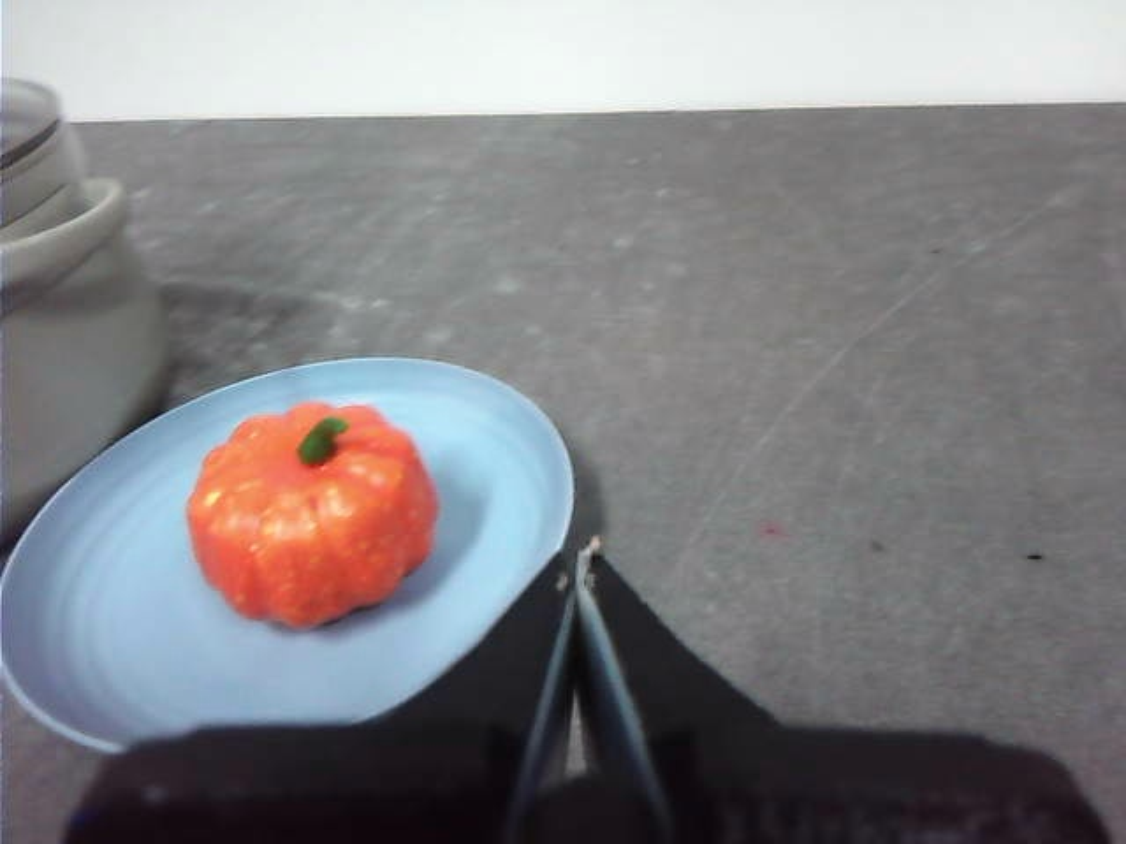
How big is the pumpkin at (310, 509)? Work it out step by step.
Physical size ≈ 7.4 cm
Edges: (279, 416), (345, 614)
Size in pixels = sqrt((345 - 279)^2 + (614 - 416)^2) = 209 px
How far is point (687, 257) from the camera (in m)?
0.483
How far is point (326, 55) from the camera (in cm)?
75.5
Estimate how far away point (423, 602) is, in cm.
28.0
